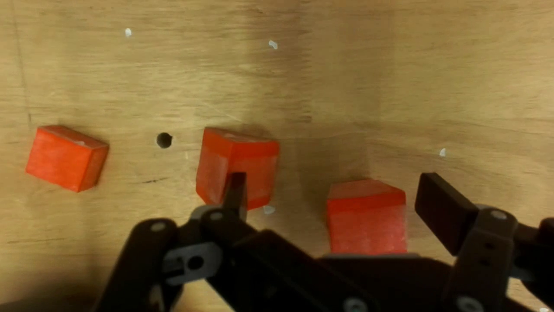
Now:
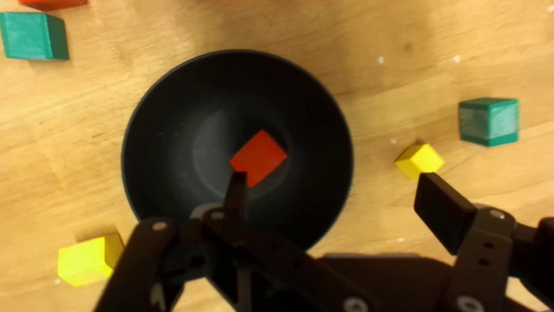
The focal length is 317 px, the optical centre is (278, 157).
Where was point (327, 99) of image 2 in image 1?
out of view
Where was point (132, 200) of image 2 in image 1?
out of view
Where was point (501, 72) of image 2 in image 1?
out of view
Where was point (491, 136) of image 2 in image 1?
out of view
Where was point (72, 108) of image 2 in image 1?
out of view
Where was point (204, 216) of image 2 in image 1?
on the gripper
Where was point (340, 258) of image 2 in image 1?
on the gripper
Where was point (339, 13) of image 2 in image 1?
hidden
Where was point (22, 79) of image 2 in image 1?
out of view
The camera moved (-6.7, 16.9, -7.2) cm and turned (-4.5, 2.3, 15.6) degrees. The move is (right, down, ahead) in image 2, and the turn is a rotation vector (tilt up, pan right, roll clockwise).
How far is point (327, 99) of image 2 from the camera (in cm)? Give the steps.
In image 1: out of view, so can't triangulate
Depth ≈ 23.1 cm
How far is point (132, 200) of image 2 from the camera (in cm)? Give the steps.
In image 1: out of view, so can't triangulate
Depth ≈ 22.7 cm
